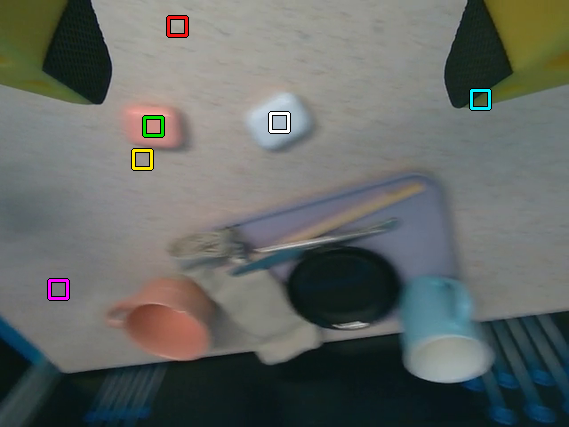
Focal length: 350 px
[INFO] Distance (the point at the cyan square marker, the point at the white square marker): 10.2 inches
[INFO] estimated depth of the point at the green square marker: 13.8 inches
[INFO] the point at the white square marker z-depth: 13.1 inches
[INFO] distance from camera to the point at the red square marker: 12.3 inches
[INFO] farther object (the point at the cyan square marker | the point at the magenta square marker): The point at the magenta square marker
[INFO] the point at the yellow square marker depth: 15.6 inches
